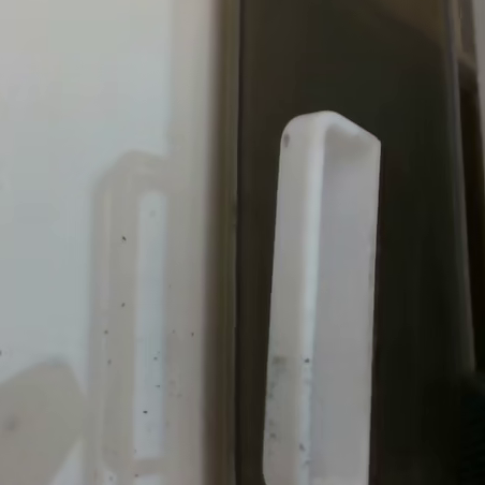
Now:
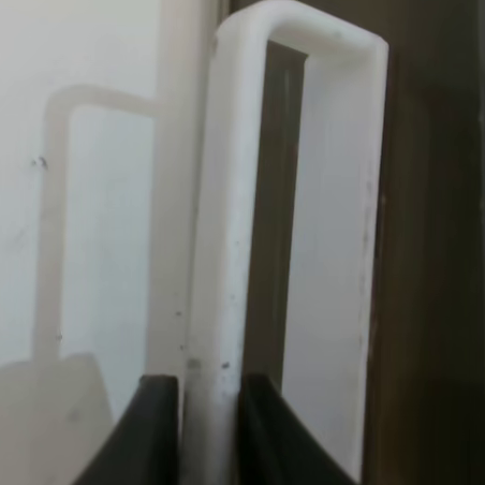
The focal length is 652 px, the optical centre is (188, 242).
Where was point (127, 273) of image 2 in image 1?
[61, 294]
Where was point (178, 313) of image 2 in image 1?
[106, 332]
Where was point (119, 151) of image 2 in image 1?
[57, 183]
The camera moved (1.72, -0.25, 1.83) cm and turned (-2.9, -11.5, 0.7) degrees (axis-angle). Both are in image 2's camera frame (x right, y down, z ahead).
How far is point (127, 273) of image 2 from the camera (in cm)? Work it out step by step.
Same point in image 1: (61, 294)
Lens distortion: small
Without the rotation = (61, 294) rotated by (2.9, 11.5, -0.7) degrees = (194, 261)
Shift in x = 194 - 127 = 67 px
Pixels from centre = 194 - 188 = 6 px
Depth = (focal length * move right - pixels from centre * move ahead) / shift = (652 * 1.72 - 6 * 1.83) / 67 = (1121.44 - 10.98) / 67 = 1110.46 / 67 = 16.6 cm
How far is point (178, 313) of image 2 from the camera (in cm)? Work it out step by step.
Same point in image 1: (106, 332)
Lens distortion: small
Without the rotation = (106, 332) rotated by (2.9, 11.5, -0.7) degrees = (238, 298)
Shift in x = 238 - 178 = 60 px
Pixels from centre = 238 - 188 = 50 px
Depth = (focal length * move right - pixels from centre * move ahead) / shift = (652 * 1.72 - 50 * 1.83) / 60 = (1121.44 - 91.5) / 60 = 1029.94 / 60 = 17.2 cm
